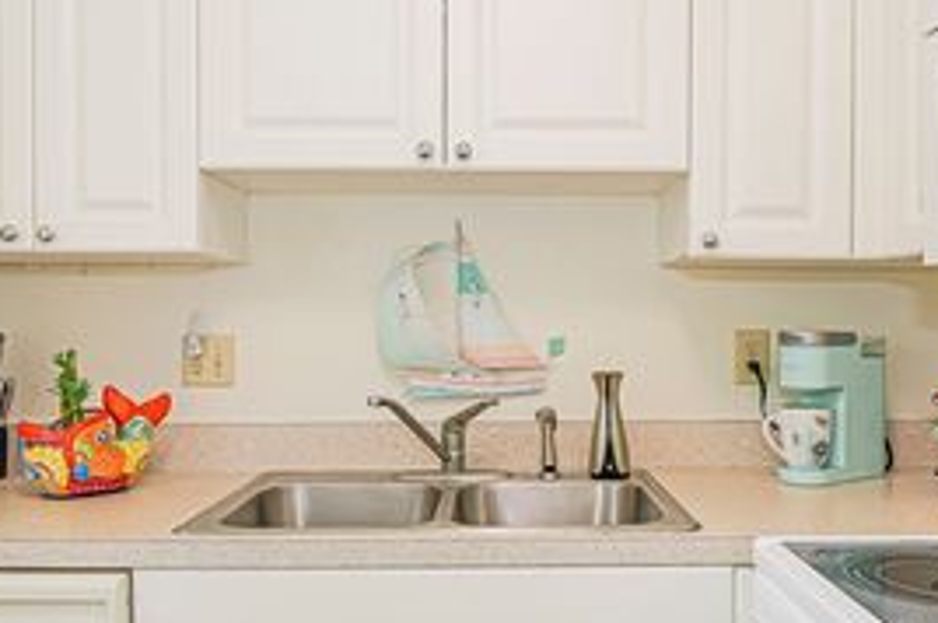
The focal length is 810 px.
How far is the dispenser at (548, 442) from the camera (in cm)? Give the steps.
Opposite edges: (546, 406), (548, 478)
Physical span ≈ 15.0 cm
Span in pixels = √((548 - 546)² + (478 - 406)²) = 72 px
Depth = focal length · physical span / span in pixels = 810 · 15.0 / 72 = 168.8 cm
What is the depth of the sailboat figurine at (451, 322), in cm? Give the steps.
Opposite edges: (422, 244), (522, 397)
Physical span ≈ 40.6 cm
Span in pixels = √((522 - 422)² + (397 - 244)²) = 183 px
Depth = focal length · physical span / span in pixels = 810 · 40.6 / 183 = 179.7 cm
